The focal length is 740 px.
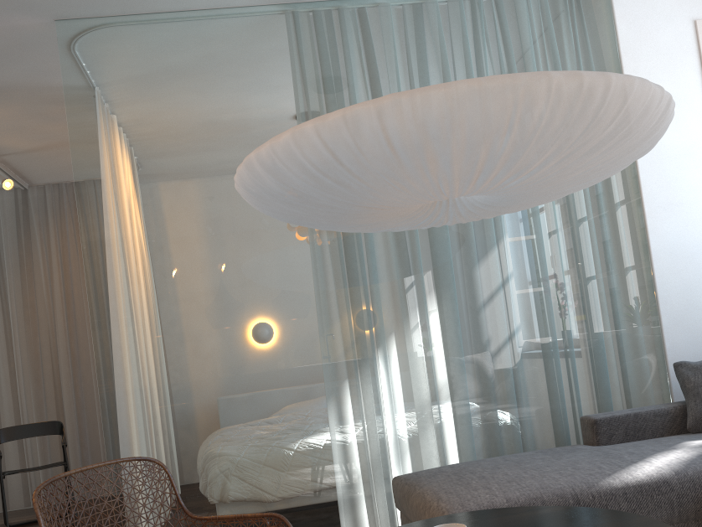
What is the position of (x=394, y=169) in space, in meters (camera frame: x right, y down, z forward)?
(0.12, -0.26, 2.09)

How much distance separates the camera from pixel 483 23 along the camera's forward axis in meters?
3.97

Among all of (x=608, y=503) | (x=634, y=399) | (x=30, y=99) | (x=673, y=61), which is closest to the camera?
(x=608, y=503)

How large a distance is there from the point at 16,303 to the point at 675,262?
5158mm

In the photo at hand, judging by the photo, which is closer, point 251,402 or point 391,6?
point 251,402

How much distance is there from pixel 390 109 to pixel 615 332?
2419 millimetres

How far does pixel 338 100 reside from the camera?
381 centimetres

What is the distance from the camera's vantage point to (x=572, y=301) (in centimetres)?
384

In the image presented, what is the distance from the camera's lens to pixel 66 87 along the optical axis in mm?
3631

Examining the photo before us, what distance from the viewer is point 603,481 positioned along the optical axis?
262cm

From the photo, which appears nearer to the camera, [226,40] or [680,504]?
[680,504]

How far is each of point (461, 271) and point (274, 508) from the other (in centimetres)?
150

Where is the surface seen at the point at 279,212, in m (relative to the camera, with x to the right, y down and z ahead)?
(-0.24, -0.17, 2.54)

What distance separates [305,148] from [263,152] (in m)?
0.17

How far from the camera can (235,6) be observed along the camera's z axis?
3.80m

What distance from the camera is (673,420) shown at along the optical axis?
3.44 meters

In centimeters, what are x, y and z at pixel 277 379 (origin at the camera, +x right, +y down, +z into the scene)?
(-36, 56, 358)

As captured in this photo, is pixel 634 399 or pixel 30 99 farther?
pixel 30 99

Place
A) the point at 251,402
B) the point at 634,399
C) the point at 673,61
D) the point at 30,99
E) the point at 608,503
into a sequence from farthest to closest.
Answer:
the point at 30,99
the point at 673,61
the point at 634,399
the point at 251,402
the point at 608,503

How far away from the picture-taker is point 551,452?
3.30 meters

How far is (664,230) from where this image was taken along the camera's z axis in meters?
3.96

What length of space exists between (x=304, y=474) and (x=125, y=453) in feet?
2.82

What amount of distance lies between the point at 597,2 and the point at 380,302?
1.99 metres
